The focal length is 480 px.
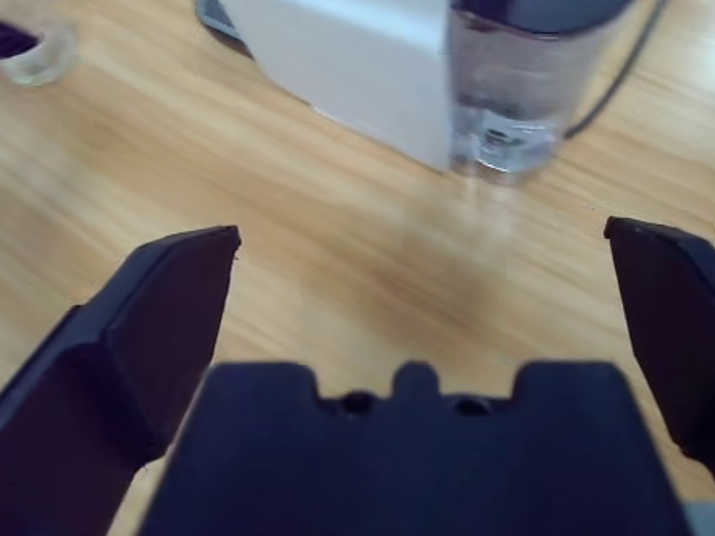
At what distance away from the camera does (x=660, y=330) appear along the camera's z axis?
87mm

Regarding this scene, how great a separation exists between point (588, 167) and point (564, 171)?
0.72 inches

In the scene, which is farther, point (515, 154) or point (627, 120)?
point (627, 120)

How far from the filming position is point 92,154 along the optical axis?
432 mm

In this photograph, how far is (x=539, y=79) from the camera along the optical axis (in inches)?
8.57

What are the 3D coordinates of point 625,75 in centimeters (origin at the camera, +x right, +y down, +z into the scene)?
(20.9, -15.2, 35.0)

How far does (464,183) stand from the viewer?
359 millimetres

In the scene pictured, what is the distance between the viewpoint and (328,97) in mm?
361

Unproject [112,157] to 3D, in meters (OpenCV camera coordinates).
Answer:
(-0.204, -0.093, 0.427)

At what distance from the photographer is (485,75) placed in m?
0.231

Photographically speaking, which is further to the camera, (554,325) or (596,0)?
(554,325)

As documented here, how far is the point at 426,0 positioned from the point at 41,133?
38.9cm

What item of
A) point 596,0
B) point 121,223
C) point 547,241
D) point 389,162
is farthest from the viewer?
point 121,223

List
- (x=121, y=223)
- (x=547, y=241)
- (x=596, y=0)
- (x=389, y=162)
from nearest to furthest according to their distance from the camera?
(x=596, y=0) < (x=547, y=241) < (x=389, y=162) < (x=121, y=223)

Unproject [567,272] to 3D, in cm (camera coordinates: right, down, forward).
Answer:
(14.9, 0.3, 32.7)

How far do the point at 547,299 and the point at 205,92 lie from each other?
1.082 ft

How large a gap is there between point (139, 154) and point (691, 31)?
0.462 metres

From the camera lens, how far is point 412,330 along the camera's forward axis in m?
0.340

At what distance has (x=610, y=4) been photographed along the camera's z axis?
0.614 ft

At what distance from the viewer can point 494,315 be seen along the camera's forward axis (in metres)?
0.331

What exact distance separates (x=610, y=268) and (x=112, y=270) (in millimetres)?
377

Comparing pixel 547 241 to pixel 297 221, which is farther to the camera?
pixel 297 221

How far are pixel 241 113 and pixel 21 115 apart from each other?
0.674ft
